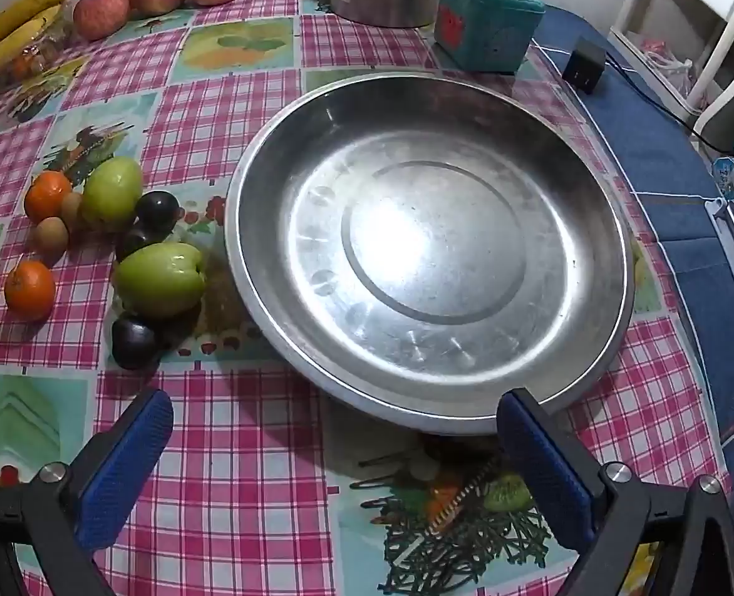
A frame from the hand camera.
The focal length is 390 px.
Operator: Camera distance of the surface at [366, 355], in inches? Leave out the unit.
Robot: 7.3
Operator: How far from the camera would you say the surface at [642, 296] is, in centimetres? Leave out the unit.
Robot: 21.7
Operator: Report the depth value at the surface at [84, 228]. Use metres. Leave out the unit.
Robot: 0.199
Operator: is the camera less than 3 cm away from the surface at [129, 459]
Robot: nope
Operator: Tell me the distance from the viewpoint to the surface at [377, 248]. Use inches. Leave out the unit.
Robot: 8.5
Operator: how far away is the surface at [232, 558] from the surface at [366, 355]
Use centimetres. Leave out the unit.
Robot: 11.6
